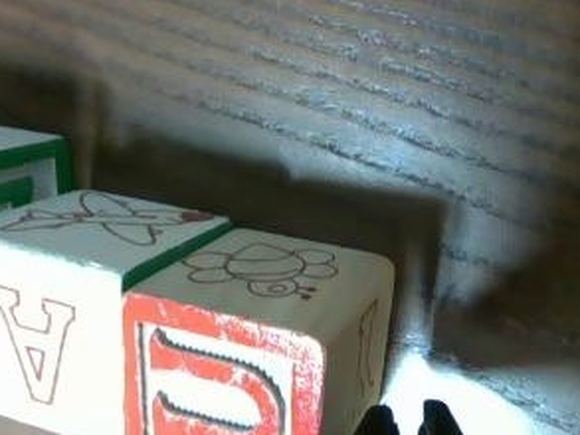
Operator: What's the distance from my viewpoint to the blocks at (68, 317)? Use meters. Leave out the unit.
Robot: 0.093
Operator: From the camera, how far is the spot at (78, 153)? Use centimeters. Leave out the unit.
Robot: 12.4
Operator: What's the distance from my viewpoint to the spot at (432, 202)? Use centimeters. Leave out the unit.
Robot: 9.8
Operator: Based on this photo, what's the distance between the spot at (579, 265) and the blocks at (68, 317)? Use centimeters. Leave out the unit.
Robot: 7.3
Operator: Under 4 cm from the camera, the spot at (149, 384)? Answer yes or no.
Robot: no
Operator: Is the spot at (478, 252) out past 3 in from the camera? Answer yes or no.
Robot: yes
